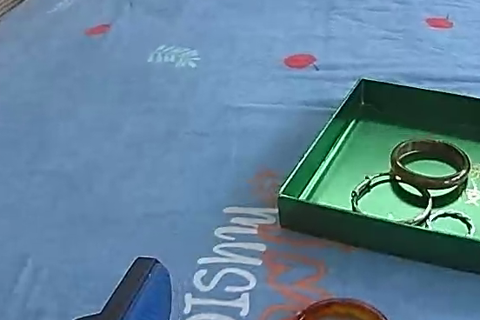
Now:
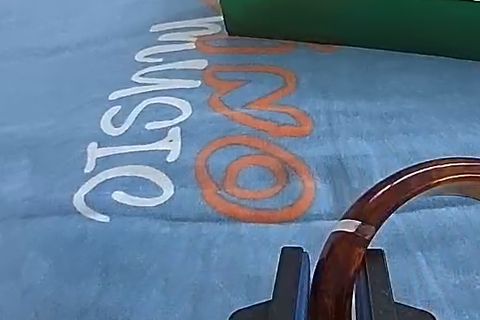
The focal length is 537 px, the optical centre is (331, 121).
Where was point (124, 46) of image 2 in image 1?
[205, 221]
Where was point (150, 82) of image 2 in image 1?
[227, 255]
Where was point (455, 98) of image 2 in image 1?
[424, 294]
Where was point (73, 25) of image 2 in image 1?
[163, 193]
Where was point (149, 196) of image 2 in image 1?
out of view
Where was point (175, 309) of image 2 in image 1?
out of view
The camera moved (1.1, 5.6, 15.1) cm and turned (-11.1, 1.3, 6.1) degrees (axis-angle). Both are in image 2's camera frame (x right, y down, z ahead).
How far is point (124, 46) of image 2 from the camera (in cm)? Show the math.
Same point in image 1: (205, 221)
Lens distortion: too large to triangulate
Depth ≈ 30.5 cm
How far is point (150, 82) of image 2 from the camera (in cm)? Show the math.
Same point in image 1: (227, 255)
Lens distortion: too large to triangulate
Depth ≈ 27.5 cm
